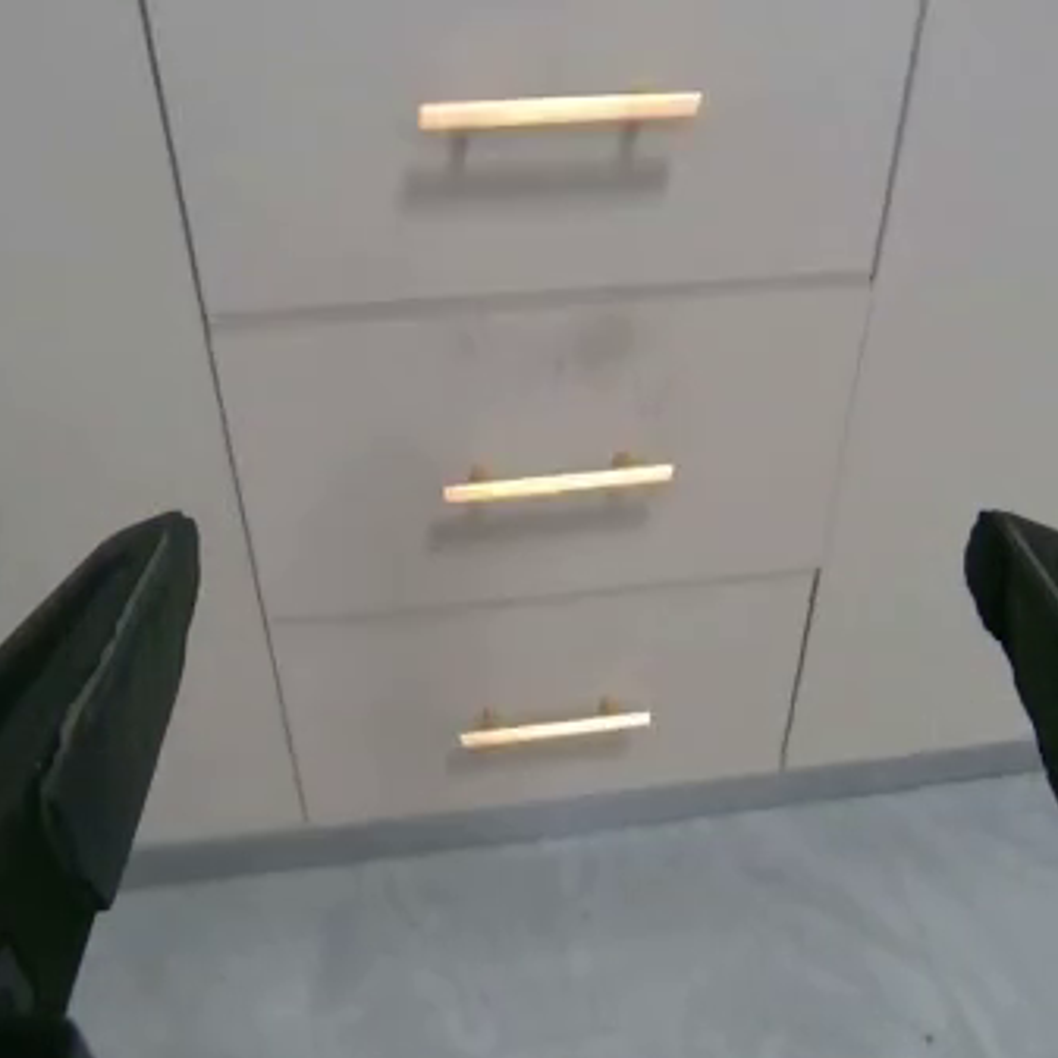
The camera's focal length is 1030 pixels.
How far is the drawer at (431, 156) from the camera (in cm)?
57.4
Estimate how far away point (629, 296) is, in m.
0.612
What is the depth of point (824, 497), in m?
0.724
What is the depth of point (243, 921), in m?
0.847
